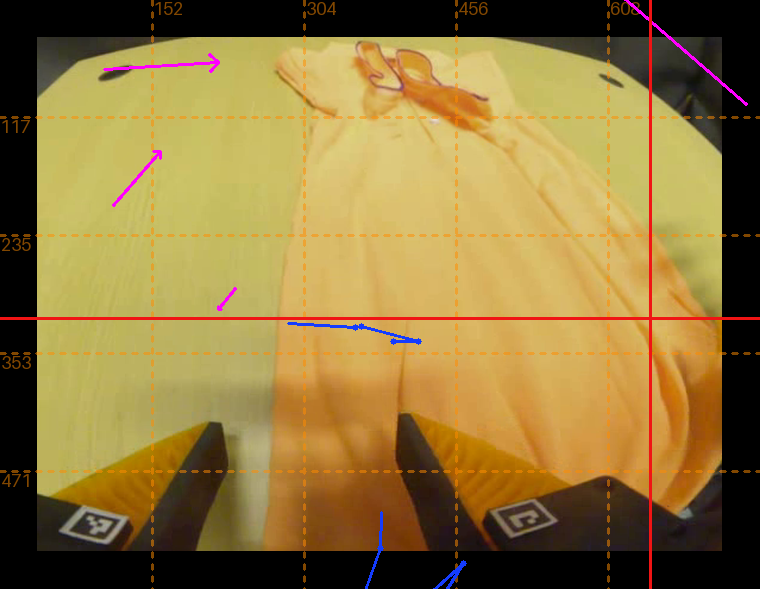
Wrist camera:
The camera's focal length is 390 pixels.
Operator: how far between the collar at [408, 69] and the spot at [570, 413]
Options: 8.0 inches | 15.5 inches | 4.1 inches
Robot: 15.5 inches
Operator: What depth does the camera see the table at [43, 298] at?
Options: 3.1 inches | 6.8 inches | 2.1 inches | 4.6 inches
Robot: 6.8 inches
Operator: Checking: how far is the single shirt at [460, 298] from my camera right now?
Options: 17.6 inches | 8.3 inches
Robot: 8.3 inches
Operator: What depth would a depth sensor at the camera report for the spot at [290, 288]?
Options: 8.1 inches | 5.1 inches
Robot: 8.1 inches
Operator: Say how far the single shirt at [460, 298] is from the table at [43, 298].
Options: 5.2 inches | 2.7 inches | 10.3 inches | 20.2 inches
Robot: 10.3 inches
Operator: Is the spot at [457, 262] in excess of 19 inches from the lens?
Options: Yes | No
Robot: No
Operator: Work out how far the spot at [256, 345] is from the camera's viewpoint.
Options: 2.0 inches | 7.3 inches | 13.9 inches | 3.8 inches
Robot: 7.3 inches
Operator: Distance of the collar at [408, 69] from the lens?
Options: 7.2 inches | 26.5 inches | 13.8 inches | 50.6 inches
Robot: 13.8 inches
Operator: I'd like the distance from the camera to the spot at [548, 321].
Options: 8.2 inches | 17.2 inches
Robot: 8.2 inches
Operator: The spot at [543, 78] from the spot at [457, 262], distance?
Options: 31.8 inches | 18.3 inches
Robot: 18.3 inches
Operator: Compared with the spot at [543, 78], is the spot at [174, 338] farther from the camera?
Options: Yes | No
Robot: No
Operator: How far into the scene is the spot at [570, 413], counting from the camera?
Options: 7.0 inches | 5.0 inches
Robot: 7.0 inches
